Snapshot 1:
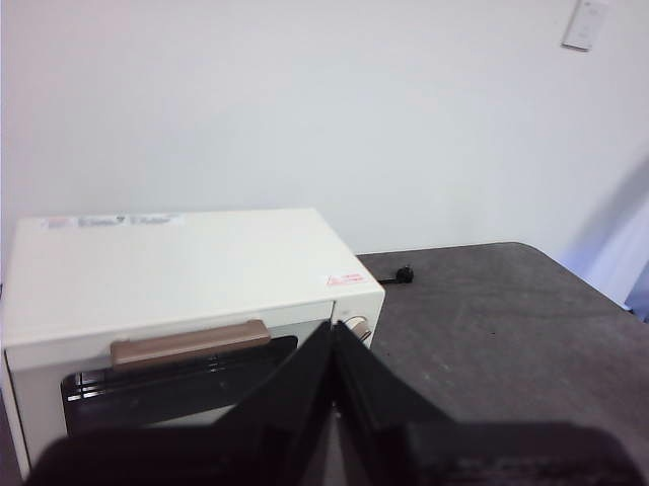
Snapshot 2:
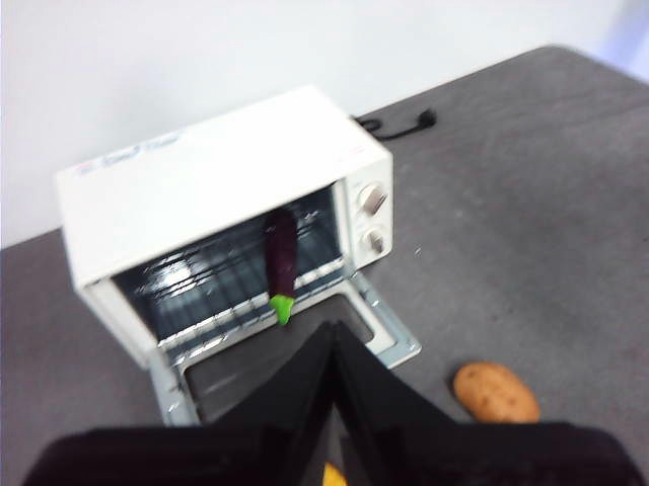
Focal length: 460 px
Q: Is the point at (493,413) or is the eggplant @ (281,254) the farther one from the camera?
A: the eggplant @ (281,254)
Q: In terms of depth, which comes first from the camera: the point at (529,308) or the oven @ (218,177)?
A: the oven @ (218,177)
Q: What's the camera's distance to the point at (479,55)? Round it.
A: 103 centimeters
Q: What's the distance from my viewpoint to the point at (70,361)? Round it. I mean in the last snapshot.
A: 63 centimeters
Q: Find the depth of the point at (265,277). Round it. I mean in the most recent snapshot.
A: 60 centimeters
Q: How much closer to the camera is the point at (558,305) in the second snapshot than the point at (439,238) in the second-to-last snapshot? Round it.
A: 47 centimeters
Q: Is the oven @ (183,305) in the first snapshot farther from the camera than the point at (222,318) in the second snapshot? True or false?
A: false
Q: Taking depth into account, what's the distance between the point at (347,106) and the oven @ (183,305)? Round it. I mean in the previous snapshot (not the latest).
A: 51 centimeters
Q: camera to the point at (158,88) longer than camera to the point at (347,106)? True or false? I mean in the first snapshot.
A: false
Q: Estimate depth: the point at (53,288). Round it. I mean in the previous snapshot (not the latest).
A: 41 centimeters
